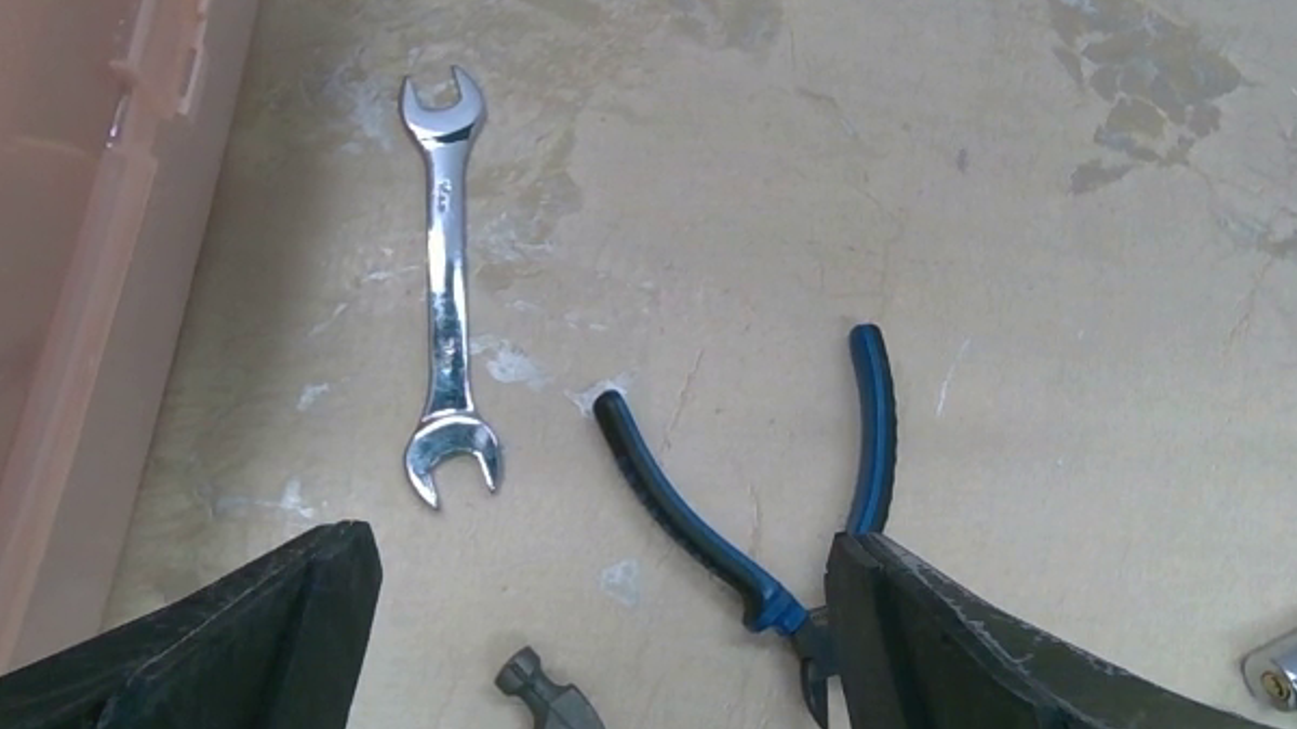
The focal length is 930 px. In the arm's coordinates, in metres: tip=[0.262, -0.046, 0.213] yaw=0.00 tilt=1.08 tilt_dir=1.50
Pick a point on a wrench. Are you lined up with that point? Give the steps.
Wrench: pixel (455, 431)
Going straight down, the gripper lands at: (540, 587)
Offset right in the picture ~ -0.033 m
Offset up in the picture ~ 0.056 m
Picture right, in the arm's axes = (cos(yaw), sin(yaw)) = (cos(0.00), sin(0.00)) = (1.000, 0.000)
Picture up, in the arm's axes = (-sin(yaw), cos(yaw)) = (0.000, 1.000)
Move = offset right * picture right + offset up * picture up = -0.033 * (1.000, 0.000) + 0.056 * (0.000, 1.000) = (-0.033, 0.056) m
New position = tip + move = (0.262, -0.046) + (-0.033, 0.056) = (0.229, 0.010) m
Distance to move = sqrt((-0.033)**2 + 0.056**2) = 0.065 m
Lined up (within 0.02 m)? 0.065 >= 0.02, so no
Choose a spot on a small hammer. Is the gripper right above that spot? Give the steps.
Small hammer: pixel (569, 727)
Going straight down, the gripper lands at: (540, 587)
Offset right in the picture ~ 0.011 m
Offset up in the picture ~ -0.049 m
Picture right, in the arm's axes = (cos(yaw), sin(yaw)) = (cos(0.00), sin(0.00)) = (1.000, 0.000)
Picture up, in the arm's axes = (-sin(yaw), cos(yaw)) = (0.000, 1.000)
Move = offset right * picture right + offset up * picture up = 0.011 * (1.000, 0.000) + (-0.049) * (0.000, 1.000) = (0.011, -0.049) m
New position = tip + move = (0.262, -0.046) + (0.011, -0.049) = (0.273, -0.095) m
Distance to move = sqrt(0.011**2 + (-0.049)**2) = 0.050 m
Lined up (within 0.02 m)? 0.050 >= 0.02, so no
